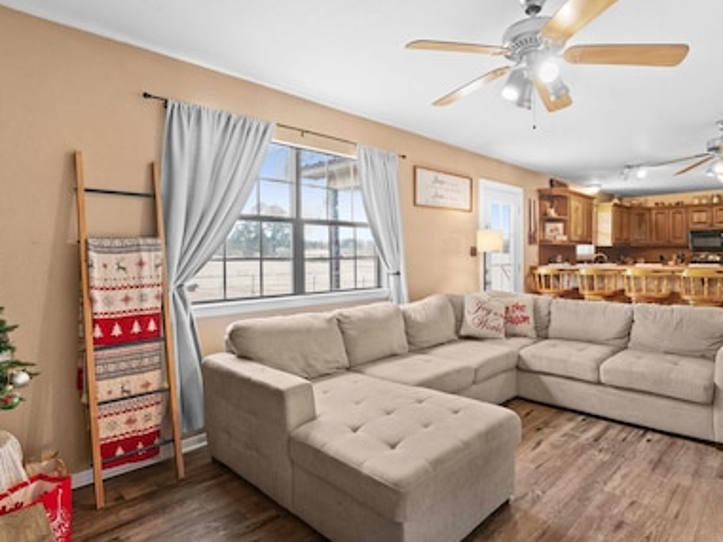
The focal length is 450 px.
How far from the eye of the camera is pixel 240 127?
10.5ft

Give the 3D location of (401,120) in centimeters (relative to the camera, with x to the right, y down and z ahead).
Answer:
(40, -141, 418)

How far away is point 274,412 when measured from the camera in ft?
7.25

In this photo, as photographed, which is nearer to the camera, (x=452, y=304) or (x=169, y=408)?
(x=169, y=408)

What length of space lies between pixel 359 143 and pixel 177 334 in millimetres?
2236

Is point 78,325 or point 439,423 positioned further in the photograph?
point 78,325

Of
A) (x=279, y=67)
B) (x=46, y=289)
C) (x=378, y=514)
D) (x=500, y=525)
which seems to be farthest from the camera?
(x=279, y=67)

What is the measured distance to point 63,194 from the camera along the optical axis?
2.62 m

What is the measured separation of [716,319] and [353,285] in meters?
2.94

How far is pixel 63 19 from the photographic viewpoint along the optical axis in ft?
8.44

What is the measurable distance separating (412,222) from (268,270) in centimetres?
168

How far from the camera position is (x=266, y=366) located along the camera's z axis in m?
2.60

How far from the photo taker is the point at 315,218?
3.92 metres

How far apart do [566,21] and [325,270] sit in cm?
269

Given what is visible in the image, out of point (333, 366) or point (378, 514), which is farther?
point (333, 366)

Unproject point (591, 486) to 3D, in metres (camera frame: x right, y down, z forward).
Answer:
(1.26, 1.17, 2.33)

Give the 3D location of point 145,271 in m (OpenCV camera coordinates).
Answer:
(-1.26, 0.01, 2.77)

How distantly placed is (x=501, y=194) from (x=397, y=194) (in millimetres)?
2317

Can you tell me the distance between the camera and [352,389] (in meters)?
2.61

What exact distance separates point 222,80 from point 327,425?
95.9 inches

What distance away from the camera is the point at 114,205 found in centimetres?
279

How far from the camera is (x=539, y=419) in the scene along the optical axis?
10.7ft

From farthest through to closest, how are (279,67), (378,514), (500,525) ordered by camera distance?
(279,67) > (500,525) > (378,514)
